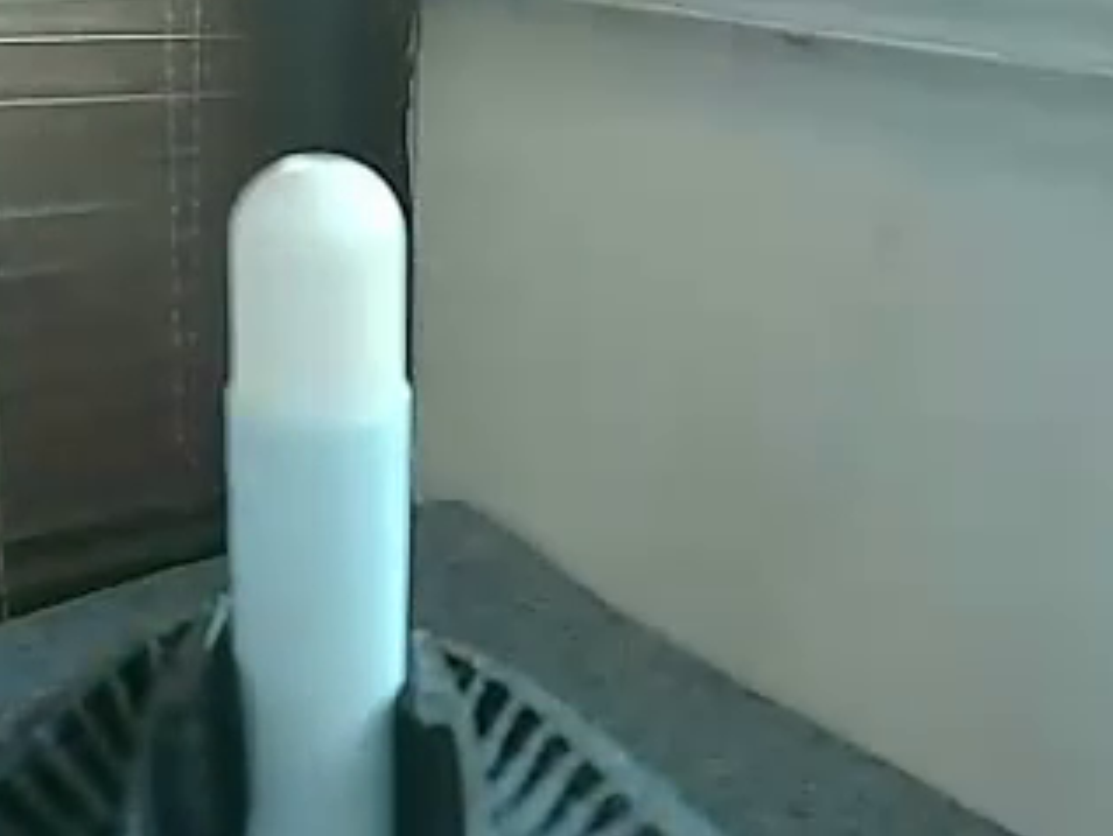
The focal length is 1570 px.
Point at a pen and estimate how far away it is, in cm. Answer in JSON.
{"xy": [316, 435], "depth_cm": 11.2}
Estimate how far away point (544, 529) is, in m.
0.668
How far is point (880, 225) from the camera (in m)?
0.486
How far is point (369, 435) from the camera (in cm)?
11.3
